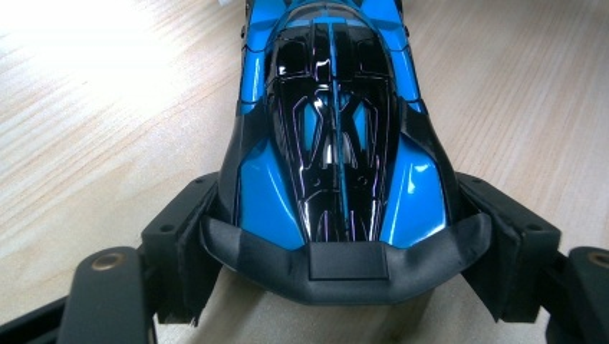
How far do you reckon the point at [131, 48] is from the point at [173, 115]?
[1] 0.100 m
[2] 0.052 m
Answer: [2] 0.052 m
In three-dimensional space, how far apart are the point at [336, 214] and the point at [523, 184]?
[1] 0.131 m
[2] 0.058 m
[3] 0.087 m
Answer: [3] 0.087 m
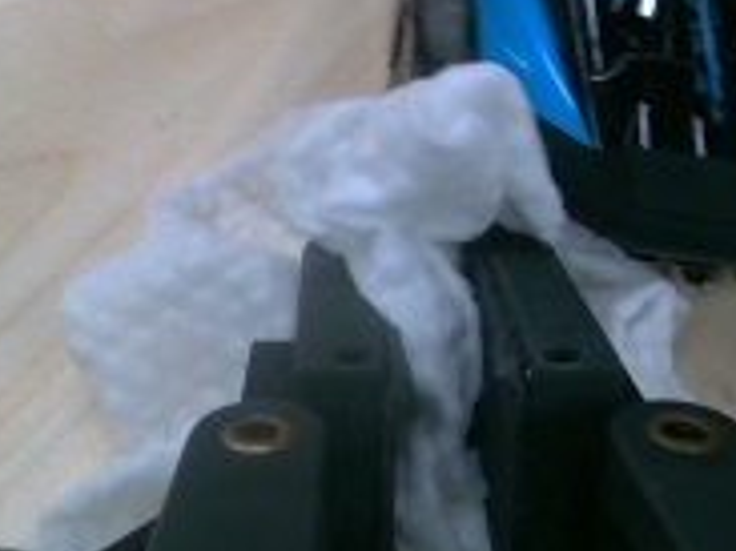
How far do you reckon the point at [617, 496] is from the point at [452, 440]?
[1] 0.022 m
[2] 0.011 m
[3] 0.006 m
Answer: [1] 0.022 m
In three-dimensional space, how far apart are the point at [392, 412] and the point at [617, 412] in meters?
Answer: 0.019 m
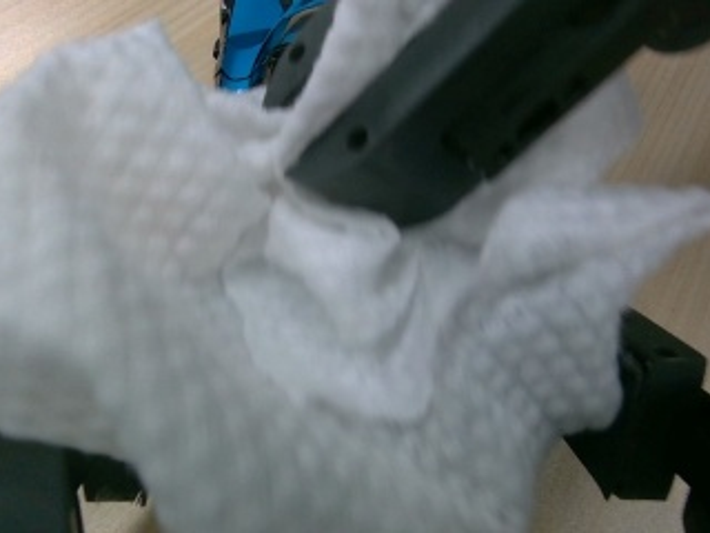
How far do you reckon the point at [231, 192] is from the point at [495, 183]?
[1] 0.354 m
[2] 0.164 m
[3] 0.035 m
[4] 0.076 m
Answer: [3] 0.035 m
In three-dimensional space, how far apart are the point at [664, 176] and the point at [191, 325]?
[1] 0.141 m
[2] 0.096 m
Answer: [1] 0.141 m
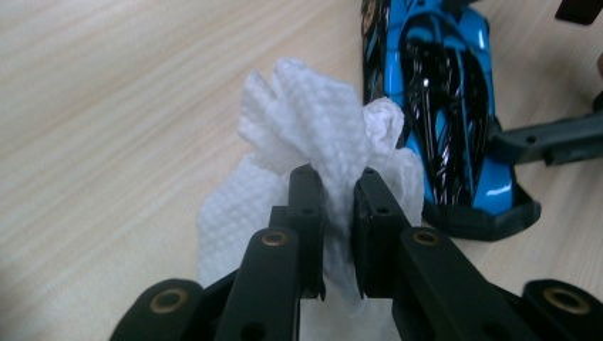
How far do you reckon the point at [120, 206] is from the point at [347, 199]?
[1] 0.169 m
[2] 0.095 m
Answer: [2] 0.095 m
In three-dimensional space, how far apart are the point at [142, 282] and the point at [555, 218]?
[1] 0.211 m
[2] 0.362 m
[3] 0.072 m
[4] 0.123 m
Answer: [1] 0.211 m
